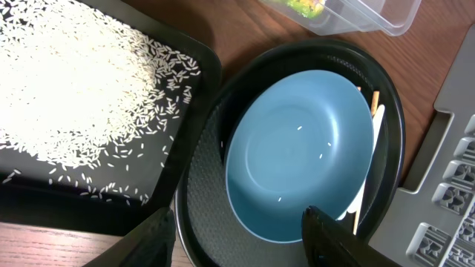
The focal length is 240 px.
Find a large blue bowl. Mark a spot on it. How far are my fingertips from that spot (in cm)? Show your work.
Where the fingertips would meet: at (236, 219), depth ≈ 9.5 cm
Large blue bowl: at (299, 154), depth ≈ 32.1 cm
Forward = object depth − fingertip depth = 32.1 − 9.5 = 22.6 cm
Right of the fingertips ≈ 8.1 cm
Down from the fingertips ≈ -0.7 cm
Straight-line distance = √(forward² + right² + down²) = √(22.6² + 8.1² + (-0.7)²) = 24.0 cm
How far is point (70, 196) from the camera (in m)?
0.224
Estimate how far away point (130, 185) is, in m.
0.245
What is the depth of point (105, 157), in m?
0.230
